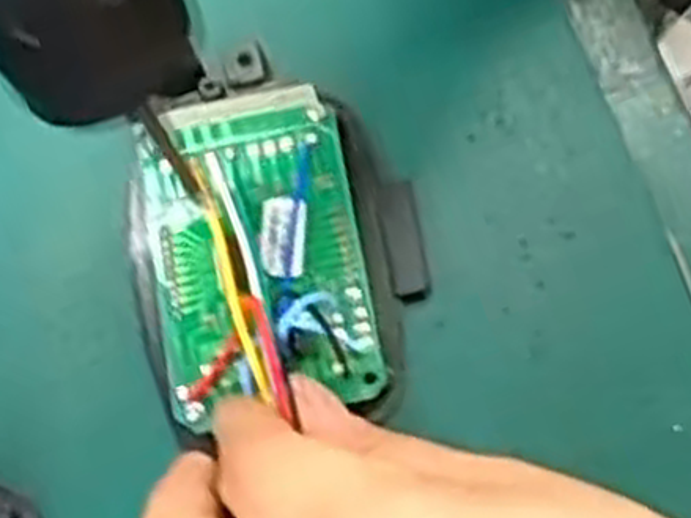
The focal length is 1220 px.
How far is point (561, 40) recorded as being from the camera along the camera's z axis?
1.052 ft

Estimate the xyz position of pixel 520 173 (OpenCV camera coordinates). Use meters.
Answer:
(0.044, -0.021, 0.306)

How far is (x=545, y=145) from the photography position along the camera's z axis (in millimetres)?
309

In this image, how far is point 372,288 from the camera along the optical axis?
0.292 m

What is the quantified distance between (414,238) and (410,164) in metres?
0.020

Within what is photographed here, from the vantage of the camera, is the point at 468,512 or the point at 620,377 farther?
the point at 620,377

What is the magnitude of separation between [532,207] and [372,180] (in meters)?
0.041

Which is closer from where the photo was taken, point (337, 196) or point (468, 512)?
point (468, 512)

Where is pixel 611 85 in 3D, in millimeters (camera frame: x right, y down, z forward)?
(69, -45, 315)

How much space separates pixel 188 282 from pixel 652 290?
0.369ft

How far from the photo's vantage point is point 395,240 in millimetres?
298

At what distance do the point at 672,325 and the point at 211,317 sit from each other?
110 mm

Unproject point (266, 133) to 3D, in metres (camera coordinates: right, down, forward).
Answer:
(-0.019, -0.031, 0.303)

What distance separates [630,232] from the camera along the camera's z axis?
0.981 ft

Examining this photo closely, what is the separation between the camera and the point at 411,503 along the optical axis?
0.210 meters

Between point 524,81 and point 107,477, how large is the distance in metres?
0.144

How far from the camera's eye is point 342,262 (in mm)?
292

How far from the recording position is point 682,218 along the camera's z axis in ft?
0.983

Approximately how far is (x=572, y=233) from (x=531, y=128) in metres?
0.031

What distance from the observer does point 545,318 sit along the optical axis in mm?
294
